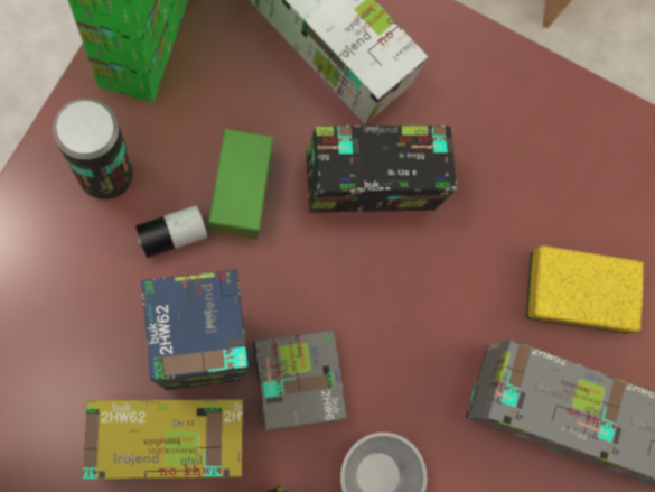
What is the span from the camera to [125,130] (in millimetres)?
806

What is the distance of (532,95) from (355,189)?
260mm

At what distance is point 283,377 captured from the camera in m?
0.75

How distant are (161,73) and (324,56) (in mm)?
164

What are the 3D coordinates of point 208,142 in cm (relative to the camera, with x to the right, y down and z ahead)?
(-11.9, -10.4, 81.5)

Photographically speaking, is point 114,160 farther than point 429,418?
No

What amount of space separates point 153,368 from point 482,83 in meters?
0.49

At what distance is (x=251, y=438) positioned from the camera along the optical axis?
761mm

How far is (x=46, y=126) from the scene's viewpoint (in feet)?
2.61

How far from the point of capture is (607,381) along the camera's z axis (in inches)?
29.47

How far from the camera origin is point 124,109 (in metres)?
0.81

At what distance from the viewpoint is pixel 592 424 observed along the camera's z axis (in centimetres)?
73.8

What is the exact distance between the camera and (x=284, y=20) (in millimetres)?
817

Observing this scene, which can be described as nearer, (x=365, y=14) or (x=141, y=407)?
(x=141, y=407)

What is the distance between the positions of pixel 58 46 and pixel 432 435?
1.37m

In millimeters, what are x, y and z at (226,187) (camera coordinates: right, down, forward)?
(-95, -55, 765)
